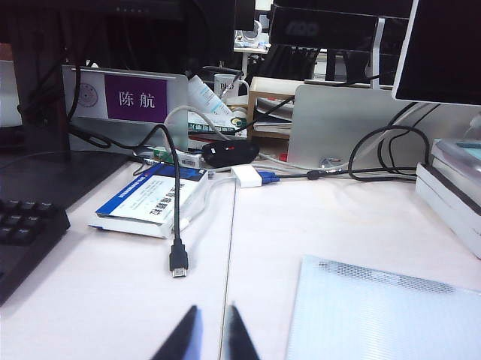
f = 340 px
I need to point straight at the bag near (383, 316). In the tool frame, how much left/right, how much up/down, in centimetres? 14 cm right; 20 cm down
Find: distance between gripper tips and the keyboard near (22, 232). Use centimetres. ~35 cm
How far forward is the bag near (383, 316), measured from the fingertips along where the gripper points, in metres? ~0.17 m
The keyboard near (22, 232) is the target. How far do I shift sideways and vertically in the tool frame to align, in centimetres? 23 cm left; 14 cm down
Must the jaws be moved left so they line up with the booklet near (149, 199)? yes
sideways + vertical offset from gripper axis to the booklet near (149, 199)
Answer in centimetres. 13 cm left; 17 cm down
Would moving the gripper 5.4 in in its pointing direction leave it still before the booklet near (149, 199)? yes
